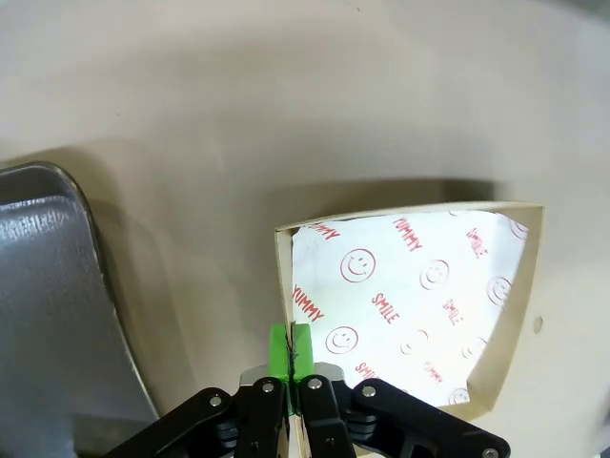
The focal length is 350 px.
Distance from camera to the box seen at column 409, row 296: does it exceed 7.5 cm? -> Yes
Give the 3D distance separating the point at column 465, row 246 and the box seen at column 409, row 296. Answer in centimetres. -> Best guess: 4.0 cm.
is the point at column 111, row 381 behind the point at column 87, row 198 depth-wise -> Yes
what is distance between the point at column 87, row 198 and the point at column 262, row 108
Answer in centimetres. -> Approximately 9.8 cm.
